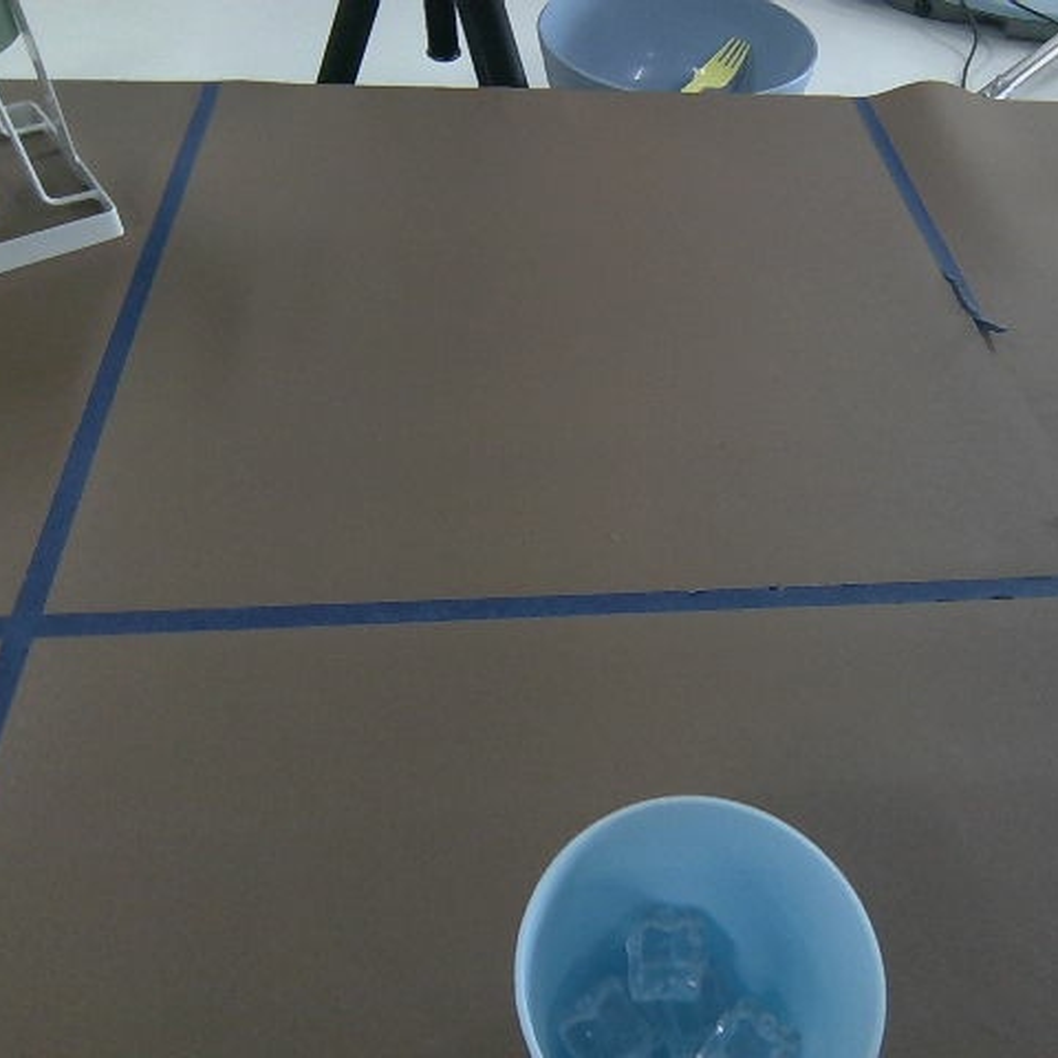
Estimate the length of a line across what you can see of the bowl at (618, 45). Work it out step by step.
True span ≈ 19.2 cm
Edges: (543, 47), (816, 47)
Apparent span = 816 - 543 = 273 px
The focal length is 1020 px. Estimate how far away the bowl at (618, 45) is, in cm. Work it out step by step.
Depth = focal length * true span / apparent span = 1020 * 19.2 / 273 = 71.7 cm
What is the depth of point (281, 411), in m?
0.429
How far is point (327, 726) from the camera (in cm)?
33.6
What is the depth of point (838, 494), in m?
0.423
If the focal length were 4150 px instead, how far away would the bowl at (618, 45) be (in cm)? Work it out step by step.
Depth = focal length * true span / apparent span = 4150 * 19.2 / 273 = 291.9 cm
